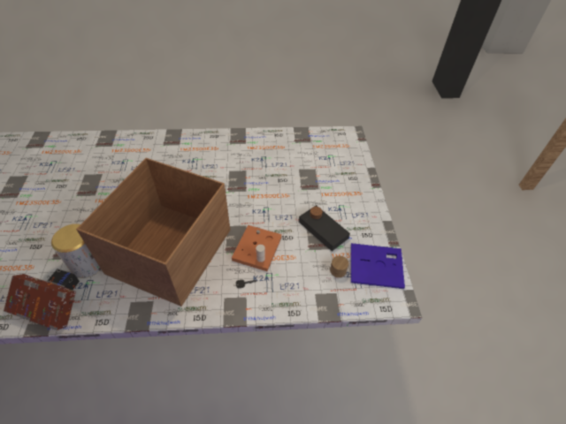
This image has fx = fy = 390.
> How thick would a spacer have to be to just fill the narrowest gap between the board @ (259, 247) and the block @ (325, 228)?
65 millimetres
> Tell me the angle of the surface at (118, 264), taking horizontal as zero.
90 deg
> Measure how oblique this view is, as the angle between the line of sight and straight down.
40 deg
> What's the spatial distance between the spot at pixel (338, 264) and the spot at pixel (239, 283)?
226 millimetres
